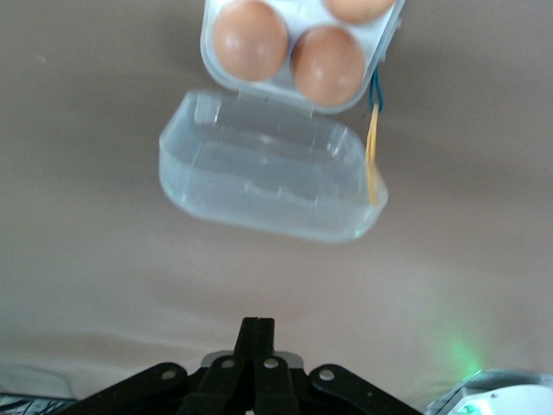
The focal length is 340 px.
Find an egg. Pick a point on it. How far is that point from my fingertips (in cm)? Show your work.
Where the fingertips would meet: at (258, 337), depth ≈ 16.4 cm
Egg: at (251, 32), depth ≈ 17.0 cm
Ahead = object depth − fingertip depth = 17.0 − 16.4 = 0.6 cm
Right of the fingertips ≈ -0.4 cm
Down from the fingertips ≈ -15.3 cm
Distance = √(ahead² + right² + down²) = √(0.6² + (-0.4)² + (-15.3)²) = 15.3 cm
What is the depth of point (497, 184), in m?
0.293
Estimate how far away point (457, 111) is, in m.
0.249
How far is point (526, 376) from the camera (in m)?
0.545
